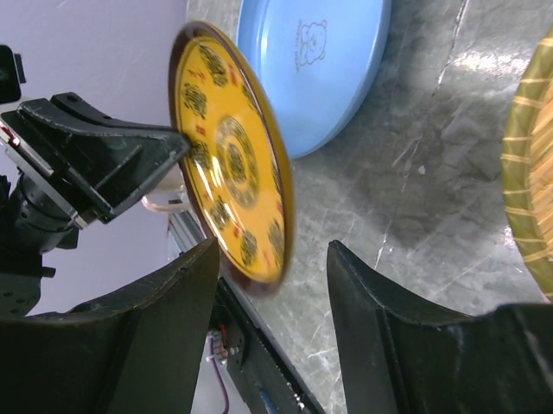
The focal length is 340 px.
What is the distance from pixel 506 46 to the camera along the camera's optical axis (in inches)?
6.63

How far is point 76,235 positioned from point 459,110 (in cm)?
35.7

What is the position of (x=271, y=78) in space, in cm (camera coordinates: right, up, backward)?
(-1.2, 12.8, -34.2)

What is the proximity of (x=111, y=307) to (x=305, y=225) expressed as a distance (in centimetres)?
26.1

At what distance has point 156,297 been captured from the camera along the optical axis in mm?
83

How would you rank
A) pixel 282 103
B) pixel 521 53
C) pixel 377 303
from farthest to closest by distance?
pixel 282 103 → pixel 521 53 → pixel 377 303

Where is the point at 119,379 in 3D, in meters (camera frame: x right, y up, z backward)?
(-0.031, -0.033, -0.063)

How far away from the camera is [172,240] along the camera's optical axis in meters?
0.748

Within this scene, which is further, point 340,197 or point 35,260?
point 35,260

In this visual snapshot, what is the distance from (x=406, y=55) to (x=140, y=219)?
645mm

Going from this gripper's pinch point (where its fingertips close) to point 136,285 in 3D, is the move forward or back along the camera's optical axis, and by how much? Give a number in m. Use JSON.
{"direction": "back", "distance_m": 0.056}

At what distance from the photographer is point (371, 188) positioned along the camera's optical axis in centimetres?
25.2

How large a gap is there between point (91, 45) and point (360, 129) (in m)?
0.504

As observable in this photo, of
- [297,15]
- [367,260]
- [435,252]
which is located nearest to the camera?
[435,252]

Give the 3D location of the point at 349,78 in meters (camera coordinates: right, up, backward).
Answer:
(0.049, 0.094, -0.252)

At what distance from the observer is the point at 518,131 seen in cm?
13.5

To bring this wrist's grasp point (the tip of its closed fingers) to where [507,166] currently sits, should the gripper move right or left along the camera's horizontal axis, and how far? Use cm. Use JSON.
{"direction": "right", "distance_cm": 9.8}

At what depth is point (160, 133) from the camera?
23.9cm

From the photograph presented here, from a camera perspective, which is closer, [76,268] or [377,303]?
[377,303]

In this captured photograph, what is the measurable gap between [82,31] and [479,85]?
22.93 inches

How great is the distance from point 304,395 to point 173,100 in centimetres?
31.6

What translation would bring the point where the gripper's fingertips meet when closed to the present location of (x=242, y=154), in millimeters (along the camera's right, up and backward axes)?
(-17, 46, -38)

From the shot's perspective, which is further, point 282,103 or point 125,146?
point 282,103

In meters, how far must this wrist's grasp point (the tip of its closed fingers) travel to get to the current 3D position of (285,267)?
0.013

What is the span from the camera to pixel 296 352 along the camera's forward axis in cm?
36.2

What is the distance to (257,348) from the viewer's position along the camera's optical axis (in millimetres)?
435

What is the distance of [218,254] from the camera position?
146 mm
